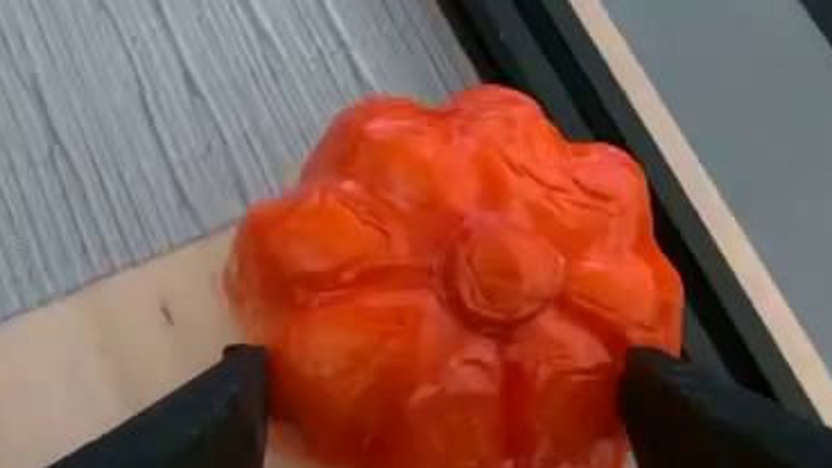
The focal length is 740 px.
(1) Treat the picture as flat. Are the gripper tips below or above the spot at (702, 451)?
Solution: The gripper tips appear above the spot at (702, 451) in the picture.
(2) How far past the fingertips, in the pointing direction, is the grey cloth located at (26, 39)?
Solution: Roughly 8.1 centimetres ahead of the tips.
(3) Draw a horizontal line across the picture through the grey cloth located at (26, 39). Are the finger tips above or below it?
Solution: The finger tips appear below the grey cloth located at (26, 39) in the picture.
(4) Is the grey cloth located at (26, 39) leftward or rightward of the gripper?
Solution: left
